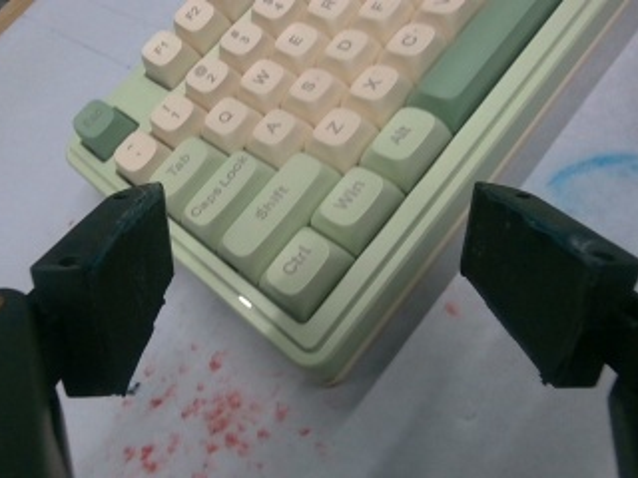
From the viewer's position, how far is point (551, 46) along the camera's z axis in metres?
0.176

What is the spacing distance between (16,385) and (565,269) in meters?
0.090

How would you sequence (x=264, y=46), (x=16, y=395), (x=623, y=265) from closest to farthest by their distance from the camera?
1. (x=16, y=395)
2. (x=623, y=265)
3. (x=264, y=46)

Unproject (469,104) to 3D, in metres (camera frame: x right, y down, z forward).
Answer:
(0.059, -0.053, 0.173)

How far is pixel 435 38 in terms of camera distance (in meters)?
0.182

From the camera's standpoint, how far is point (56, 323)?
0.071 m

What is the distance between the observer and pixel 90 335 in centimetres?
7.4

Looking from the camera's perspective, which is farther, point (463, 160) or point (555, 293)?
point (463, 160)

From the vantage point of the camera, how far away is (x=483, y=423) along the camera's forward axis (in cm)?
14.6

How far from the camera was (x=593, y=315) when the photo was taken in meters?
0.078

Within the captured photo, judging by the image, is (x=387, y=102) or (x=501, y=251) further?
(x=387, y=102)

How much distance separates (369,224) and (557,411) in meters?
0.091

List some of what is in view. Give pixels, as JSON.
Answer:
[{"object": "keyboard", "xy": [341, 128]}]

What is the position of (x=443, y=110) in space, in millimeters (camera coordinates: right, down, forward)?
(49, -51, 173)

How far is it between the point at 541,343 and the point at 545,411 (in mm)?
81

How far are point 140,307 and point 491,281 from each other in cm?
8.0

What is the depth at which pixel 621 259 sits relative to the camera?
7.6 centimetres

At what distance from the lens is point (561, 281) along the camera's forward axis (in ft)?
0.271
